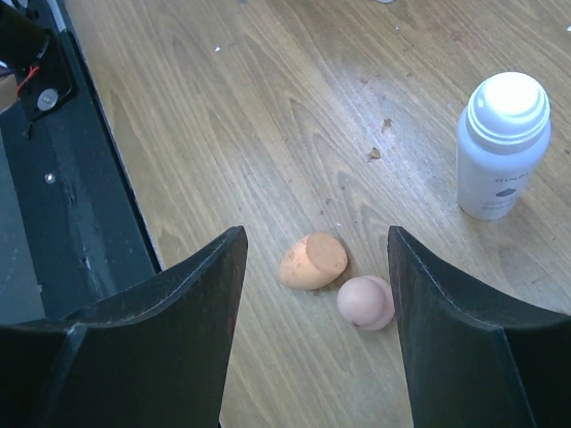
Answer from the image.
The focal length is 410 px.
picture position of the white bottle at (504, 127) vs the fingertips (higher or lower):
higher
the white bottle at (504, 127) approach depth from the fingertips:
1.7 inches
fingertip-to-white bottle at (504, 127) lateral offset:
3.1 inches right
